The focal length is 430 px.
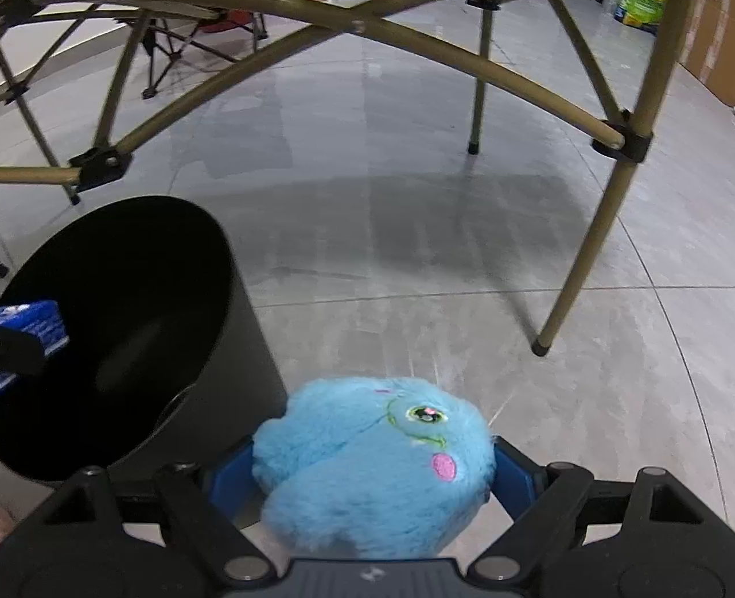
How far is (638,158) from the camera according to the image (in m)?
0.27

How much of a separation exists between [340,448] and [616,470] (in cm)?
44.9

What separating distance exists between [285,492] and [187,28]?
1.85 meters

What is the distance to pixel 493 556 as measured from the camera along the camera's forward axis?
5.6cm

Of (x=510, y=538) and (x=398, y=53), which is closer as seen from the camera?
(x=510, y=538)

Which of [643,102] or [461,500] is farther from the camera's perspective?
[643,102]

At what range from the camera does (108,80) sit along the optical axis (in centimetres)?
120.5

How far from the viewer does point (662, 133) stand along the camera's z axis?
86.7 centimetres

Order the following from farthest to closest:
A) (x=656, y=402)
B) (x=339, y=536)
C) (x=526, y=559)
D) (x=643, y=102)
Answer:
(x=656, y=402)
(x=643, y=102)
(x=339, y=536)
(x=526, y=559)

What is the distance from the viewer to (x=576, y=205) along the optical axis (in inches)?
26.63

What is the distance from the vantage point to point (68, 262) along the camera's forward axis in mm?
293

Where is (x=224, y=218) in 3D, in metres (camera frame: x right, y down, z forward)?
(-0.236, -0.138, 0.676)

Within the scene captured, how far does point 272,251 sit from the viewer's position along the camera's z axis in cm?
62.4

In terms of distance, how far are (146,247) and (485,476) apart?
31.8cm

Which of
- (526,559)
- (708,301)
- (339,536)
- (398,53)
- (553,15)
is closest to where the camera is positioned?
(526,559)

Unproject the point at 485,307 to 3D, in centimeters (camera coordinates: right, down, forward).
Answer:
(15.6, 1.0, 55.3)

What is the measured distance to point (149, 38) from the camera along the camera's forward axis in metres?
0.98

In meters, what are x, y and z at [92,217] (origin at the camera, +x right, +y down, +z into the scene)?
(-0.219, -0.071, 0.287)

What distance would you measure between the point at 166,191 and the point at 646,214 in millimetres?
905

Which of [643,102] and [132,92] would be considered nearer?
[643,102]

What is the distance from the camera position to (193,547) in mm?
58

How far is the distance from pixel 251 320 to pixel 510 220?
512 mm

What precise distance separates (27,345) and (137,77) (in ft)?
4.76
